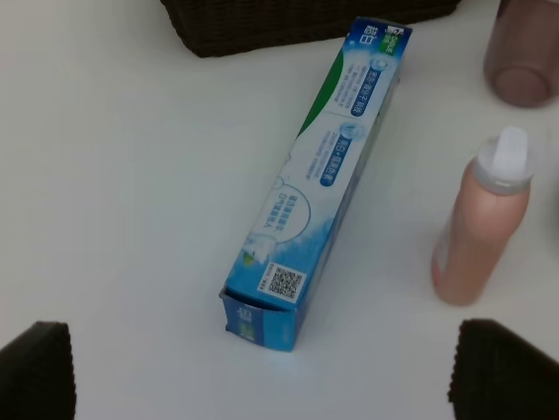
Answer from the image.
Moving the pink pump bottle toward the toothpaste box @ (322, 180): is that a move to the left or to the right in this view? Left
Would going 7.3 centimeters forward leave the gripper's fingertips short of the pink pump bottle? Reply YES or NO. YES
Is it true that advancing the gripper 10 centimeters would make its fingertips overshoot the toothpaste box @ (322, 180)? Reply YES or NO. NO
